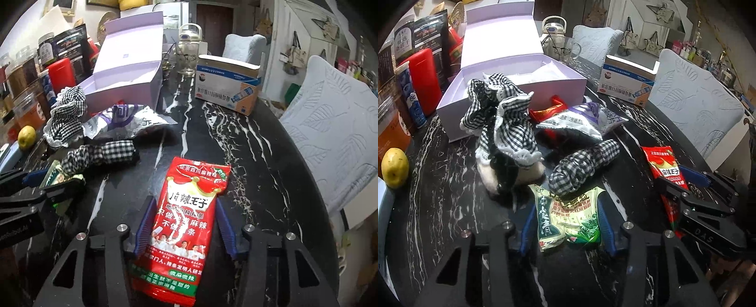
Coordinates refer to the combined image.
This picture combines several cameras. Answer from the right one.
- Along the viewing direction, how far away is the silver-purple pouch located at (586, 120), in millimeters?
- About 140 mm.
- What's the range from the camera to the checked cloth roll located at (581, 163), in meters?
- About 0.127 m.
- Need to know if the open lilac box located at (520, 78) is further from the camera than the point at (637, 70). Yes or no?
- Yes.
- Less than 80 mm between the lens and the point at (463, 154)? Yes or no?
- No.
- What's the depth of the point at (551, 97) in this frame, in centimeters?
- About 19.3 cm.
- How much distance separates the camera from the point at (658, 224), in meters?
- About 0.122 m.
